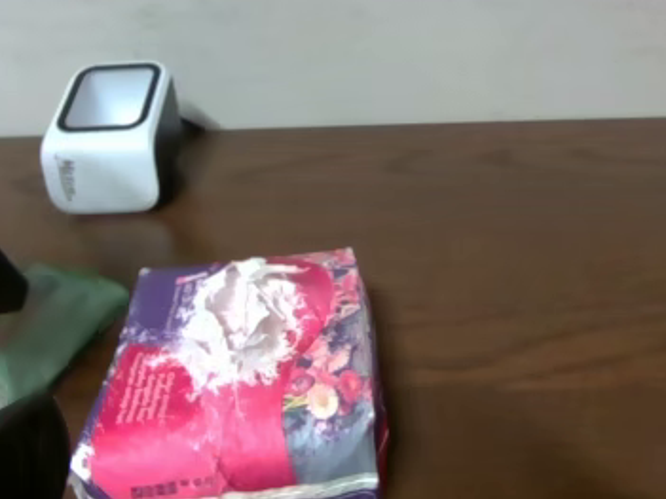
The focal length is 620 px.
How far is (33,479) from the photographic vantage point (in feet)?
0.295

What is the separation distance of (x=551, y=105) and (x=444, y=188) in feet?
0.575

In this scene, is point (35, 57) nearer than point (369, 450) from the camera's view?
No

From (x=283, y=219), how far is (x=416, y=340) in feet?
0.540

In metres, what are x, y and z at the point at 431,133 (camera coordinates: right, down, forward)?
(0.095, -0.110, 0.578)

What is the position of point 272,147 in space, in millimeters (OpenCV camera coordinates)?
(-56, -96, 577)

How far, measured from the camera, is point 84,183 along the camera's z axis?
1.547 feet

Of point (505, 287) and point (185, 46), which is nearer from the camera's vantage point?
point (505, 287)

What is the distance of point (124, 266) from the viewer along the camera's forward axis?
17.05 inches

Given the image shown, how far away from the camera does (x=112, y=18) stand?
55.9 centimetres

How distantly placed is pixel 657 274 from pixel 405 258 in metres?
0.162

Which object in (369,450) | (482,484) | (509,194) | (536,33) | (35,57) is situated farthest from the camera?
(35,57)

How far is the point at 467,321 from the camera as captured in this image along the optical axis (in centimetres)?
35.9

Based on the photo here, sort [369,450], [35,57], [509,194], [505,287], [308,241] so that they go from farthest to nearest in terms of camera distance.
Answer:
[35,57]
[509,194]
[308,241]
[505,287]
[369,450]

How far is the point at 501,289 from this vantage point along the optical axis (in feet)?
1.252

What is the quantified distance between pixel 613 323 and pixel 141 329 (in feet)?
0.841

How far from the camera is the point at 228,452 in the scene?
9.41 inches

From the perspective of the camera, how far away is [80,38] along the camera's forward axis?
57.2cm

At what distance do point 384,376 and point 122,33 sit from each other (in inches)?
16.49

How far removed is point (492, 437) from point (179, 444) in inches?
5.68

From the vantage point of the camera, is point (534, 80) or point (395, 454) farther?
point (534, 80)

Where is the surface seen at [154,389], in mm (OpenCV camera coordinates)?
(-71, 56, 255)

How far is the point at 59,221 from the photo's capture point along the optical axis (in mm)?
492
